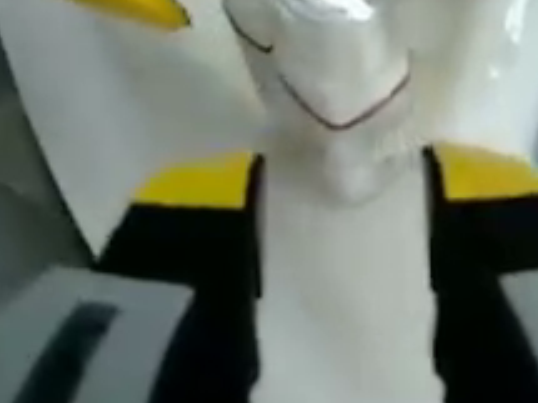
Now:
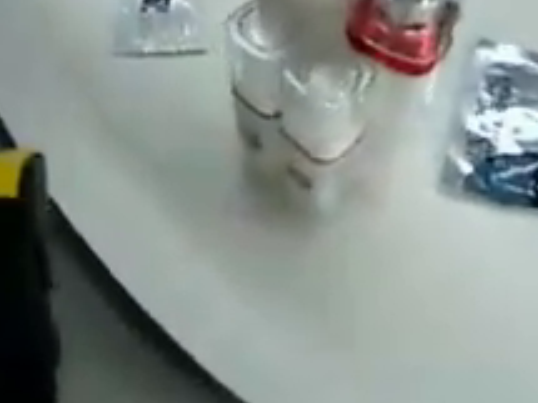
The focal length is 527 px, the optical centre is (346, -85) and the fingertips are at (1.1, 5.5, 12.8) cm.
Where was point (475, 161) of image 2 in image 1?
out of view
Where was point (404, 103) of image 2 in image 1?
[467, 30]
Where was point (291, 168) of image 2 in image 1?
[302, 131]
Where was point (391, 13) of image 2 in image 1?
out of view
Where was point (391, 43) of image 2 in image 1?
out of view
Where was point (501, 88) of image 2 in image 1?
out of view
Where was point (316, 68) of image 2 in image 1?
out of view
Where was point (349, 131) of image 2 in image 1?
[378, 75]
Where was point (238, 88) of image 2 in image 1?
[228, 4]
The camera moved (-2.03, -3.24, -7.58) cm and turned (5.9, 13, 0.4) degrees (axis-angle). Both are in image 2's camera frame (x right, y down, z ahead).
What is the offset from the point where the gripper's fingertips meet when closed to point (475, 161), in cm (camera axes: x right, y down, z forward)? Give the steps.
Match in image 1: out of view, so can't triangulate
Depth: about 26.9 cm
Right of the camera: about 7.3 cm
Down from the camera: about 14.0 cm
Offset = (right, down, depth) - fingertips = (7.3, 14.0, 26.9) - (1.1, 5.5, 12.8) = (6.2, 8.5, 14.1) cm
Between the fingers? no
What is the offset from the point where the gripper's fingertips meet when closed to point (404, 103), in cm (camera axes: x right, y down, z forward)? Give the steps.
Match in image 1: (467, 30)
Lens distortion: small
Without the rotation = (467, 30) rotated by (-5.9, -13, -0.4) degrees = (348, 84)
Disparity in x = 348 - 404 = -56 px
Pixels from centre = 348 - 346 = 2 px
Depth = (focal length * move right - pixels from centre * move ahead) / disparity = (527 * (-2.03) - 2 * (-7.58)) / (-56) = (-1069.81 - (-15.16)) / (-56) = -1054.65 / (-56) = 18.8 cm
Right of the camera: about 2.2 cm
Down from the camera: about 7.1 cm
Offset = (right, down, depth) - fingertips = (2.2, 7.1, 18.8) - (1.1, 5.5, 12.8) = (1.1, 1.6, 6.0) cm
Between the fingers? no
